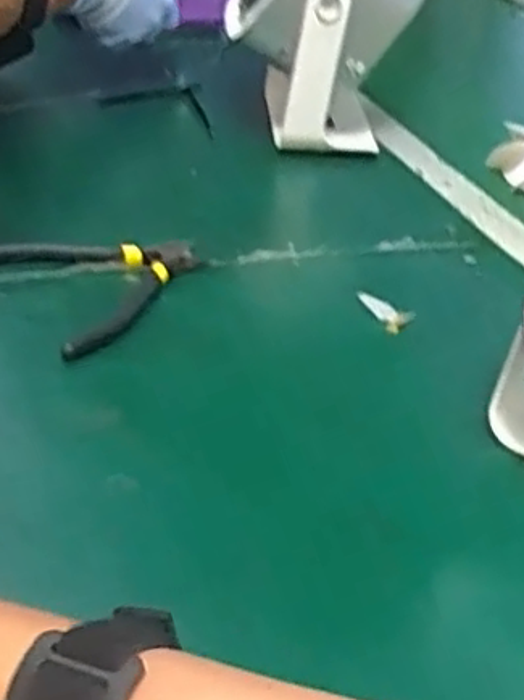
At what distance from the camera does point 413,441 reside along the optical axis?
1.685 ft

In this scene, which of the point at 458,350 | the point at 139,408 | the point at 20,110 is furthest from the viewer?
the point at 20,110

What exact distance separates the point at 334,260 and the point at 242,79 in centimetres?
36.8

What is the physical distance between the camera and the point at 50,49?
103.5 cm

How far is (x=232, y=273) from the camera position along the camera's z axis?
0.614 meters

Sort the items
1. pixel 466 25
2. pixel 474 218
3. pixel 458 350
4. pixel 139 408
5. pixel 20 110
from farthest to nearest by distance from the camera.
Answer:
pixel 466 25 → pixel 20 110 → pixel 474 218 → pixel 458 350 → pixel 139 408

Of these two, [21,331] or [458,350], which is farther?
[458,350]

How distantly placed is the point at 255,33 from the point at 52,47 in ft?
1.200

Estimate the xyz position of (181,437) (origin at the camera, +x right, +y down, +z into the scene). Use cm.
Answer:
(-4.2, 4.6, 48.5)

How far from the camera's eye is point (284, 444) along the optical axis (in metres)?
0.507

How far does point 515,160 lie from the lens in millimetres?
803

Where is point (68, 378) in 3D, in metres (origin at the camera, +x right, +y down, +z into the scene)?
(-0.100, 0.015, 0.488)

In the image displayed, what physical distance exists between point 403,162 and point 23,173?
12.78 inches

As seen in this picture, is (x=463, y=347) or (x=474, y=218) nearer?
(x=463, y=347)

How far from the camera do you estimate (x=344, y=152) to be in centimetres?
80.2

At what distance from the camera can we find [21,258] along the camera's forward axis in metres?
0.591

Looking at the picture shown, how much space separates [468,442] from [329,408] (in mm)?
79

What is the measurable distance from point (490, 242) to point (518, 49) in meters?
0.803

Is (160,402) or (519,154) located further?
(519,154)

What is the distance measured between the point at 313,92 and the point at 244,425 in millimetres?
365

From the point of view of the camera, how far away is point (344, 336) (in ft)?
1.874

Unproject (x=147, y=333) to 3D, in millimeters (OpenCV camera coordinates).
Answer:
(-65, -9, 535)

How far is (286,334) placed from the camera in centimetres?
56.2
